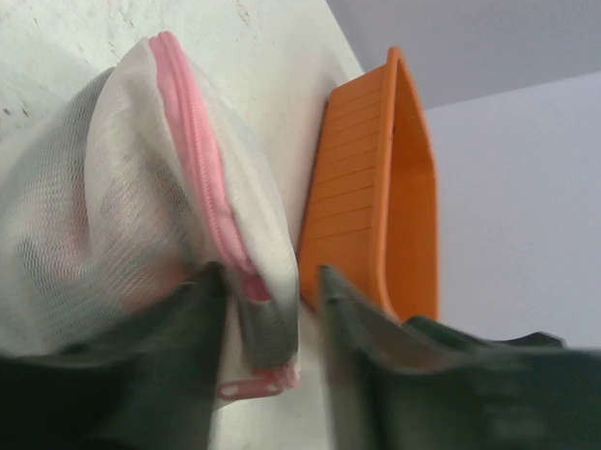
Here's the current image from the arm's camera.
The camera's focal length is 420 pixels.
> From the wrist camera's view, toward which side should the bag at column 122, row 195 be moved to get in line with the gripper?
right
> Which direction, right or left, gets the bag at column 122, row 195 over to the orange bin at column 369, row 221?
right
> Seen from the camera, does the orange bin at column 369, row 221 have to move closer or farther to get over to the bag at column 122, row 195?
closer
